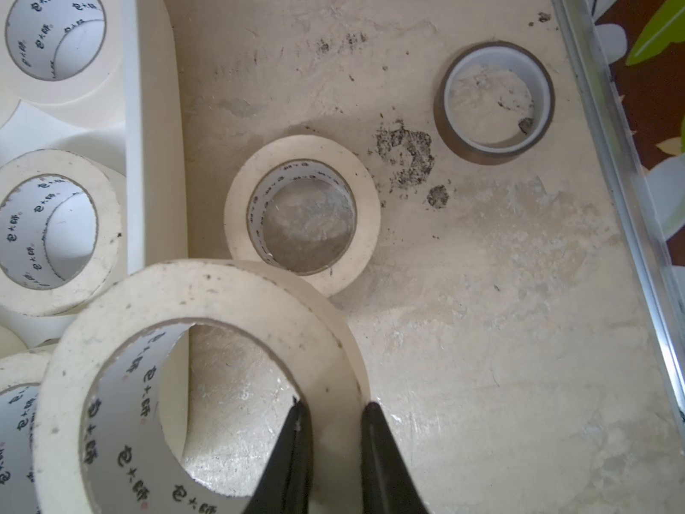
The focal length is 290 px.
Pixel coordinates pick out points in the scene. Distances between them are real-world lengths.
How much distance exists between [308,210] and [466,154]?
5.44 inches

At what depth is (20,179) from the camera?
0.208 m

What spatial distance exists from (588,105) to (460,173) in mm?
126

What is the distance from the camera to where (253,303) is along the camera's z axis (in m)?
0.087

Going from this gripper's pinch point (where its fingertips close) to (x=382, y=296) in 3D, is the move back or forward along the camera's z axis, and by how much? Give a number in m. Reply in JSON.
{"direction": "forward", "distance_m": 0.145}

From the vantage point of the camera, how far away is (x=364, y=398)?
0.285 feet

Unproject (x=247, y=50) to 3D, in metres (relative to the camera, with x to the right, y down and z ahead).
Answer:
(-0.086, -0.172, 0.255)

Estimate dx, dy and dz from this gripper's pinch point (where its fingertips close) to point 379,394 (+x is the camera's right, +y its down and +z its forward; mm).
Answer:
(33, 53, 139)

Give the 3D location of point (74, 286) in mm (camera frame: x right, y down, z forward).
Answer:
(-195, 20, 202)

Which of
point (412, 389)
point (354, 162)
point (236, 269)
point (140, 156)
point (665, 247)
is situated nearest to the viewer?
point (236, 269)

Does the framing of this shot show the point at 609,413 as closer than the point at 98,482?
No

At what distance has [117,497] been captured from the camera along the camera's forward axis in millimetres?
99

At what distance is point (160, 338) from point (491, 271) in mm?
235

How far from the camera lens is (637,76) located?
284mm

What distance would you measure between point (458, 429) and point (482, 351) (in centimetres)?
6.1

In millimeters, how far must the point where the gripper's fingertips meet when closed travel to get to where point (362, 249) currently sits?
125

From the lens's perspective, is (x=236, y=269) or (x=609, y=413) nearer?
(x=236, y=269)

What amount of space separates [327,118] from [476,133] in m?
0.128

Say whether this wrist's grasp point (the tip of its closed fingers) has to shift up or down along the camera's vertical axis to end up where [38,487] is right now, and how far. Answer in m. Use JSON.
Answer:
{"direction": "down", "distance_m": 0.019}

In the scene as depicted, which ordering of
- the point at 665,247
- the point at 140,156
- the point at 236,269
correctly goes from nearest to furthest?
the point at 236,269, the point at 140,156, the point at 665,247

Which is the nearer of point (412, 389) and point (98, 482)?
point (98, 482)

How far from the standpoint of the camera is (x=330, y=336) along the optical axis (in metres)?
0.085

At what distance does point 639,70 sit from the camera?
281 mm

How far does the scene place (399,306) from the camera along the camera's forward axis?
0.786ft

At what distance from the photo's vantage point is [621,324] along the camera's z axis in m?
0.240

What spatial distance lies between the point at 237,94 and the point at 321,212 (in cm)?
12.4

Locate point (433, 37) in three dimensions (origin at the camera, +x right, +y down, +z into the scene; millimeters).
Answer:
(80, -181, 257)
